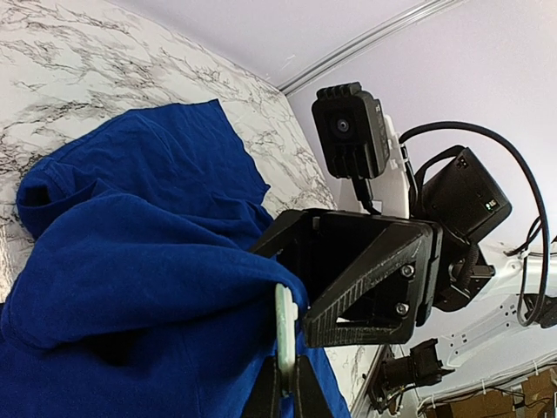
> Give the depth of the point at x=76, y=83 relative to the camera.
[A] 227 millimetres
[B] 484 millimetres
[A]
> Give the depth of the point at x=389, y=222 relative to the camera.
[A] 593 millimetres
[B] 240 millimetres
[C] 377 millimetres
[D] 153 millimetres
[D]
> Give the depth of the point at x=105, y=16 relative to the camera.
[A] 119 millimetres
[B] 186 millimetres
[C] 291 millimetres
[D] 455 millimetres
[C]
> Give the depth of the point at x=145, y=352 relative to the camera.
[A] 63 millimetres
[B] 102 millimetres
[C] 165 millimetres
[B]
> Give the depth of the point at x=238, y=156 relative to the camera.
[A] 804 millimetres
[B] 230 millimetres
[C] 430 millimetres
[C]
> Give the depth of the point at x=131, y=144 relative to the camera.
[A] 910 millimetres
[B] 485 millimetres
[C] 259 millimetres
[C]
